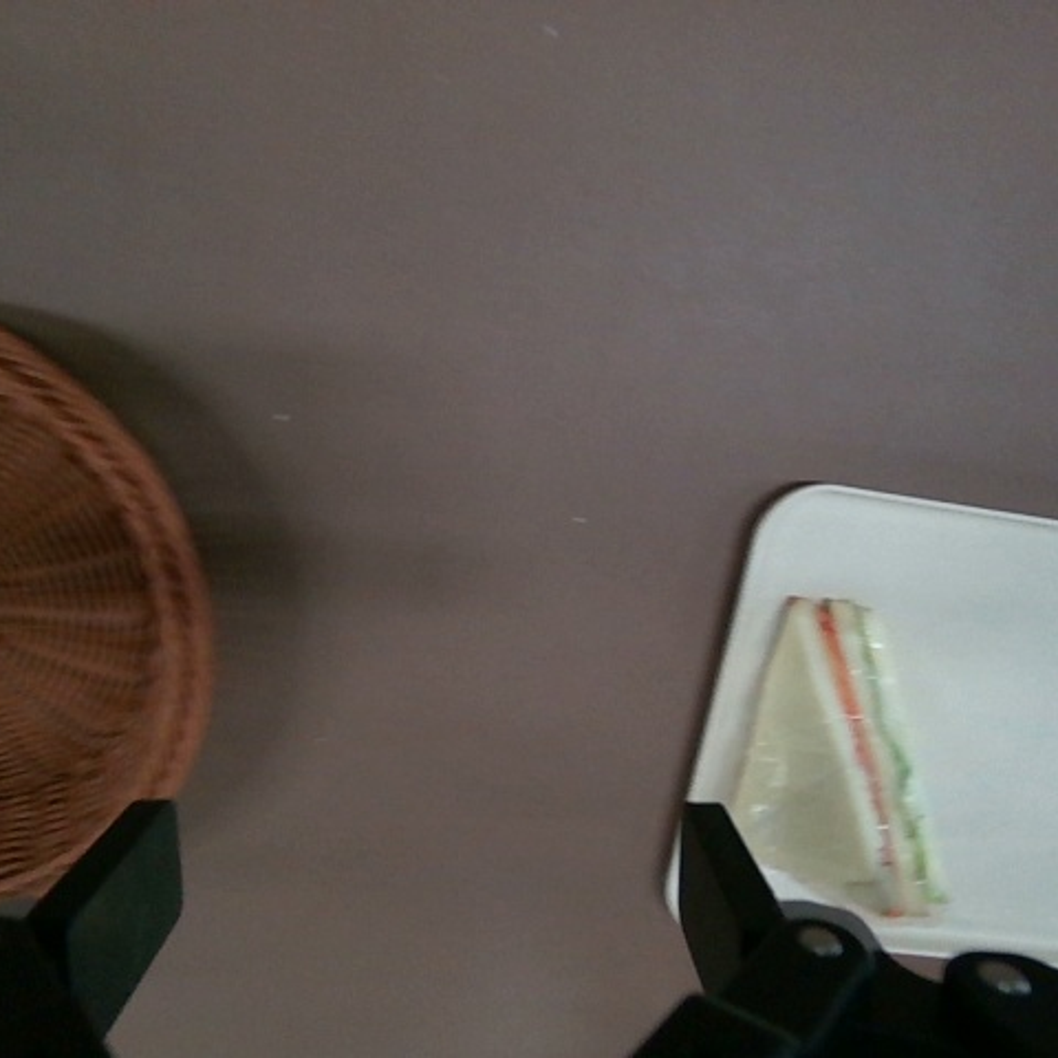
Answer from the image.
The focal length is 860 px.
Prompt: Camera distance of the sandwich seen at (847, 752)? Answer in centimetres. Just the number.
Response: 41.2

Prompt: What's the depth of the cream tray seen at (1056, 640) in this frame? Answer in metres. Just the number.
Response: 0.455

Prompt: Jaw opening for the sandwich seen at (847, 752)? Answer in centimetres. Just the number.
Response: 9.1

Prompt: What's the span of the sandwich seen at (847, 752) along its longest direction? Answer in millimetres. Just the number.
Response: 135

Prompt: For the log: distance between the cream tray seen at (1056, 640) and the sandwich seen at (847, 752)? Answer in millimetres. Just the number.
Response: 146

